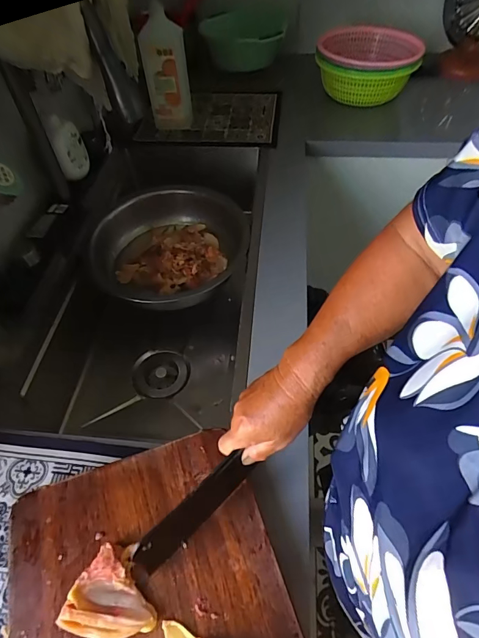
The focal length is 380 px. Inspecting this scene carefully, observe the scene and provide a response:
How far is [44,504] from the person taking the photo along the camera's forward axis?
454 mm

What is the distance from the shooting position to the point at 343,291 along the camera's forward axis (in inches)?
15.20

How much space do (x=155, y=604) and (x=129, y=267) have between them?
2.138ft

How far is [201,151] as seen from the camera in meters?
0.965

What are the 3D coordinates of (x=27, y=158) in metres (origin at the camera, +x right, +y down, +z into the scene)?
(-0.417, -0.316, 0.753)

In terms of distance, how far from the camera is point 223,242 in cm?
96.4

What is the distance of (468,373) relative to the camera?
219 mm

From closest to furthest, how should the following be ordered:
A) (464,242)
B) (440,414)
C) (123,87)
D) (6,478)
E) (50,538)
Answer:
1. (440,414)
2. (464,242)
3. (50,538)
4. (6,478)
5. (123,87)

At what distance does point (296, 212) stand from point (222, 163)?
232 mm

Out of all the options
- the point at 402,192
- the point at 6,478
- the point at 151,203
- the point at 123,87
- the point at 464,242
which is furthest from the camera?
the point at 402,192

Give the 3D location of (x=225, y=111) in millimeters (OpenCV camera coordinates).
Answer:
(-37, -558, 1031)

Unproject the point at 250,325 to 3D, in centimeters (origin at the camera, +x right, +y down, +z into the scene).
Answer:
(2.0, 1.2, 70.8)

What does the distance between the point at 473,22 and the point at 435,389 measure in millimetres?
1345

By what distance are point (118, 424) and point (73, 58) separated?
626 millimetres

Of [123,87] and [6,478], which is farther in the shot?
[123,87]

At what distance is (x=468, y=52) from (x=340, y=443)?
128.4 cm

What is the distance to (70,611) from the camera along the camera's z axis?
0.372m

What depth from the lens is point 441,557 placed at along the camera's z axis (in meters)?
0.205

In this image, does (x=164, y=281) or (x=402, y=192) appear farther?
(x=402, y=192)

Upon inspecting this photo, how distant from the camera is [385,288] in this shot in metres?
0.361

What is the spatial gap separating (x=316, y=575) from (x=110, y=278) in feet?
3.290

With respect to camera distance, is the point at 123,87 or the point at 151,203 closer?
the point at 123,87

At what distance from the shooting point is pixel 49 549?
425 mm
